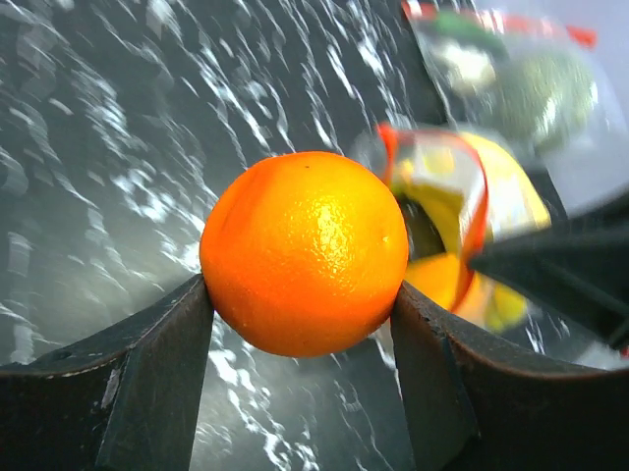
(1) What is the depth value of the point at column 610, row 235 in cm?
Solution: 18.1 centimeters.
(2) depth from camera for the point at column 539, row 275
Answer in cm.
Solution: It's about 20.7 centimeters away.
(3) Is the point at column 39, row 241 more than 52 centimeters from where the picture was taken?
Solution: no
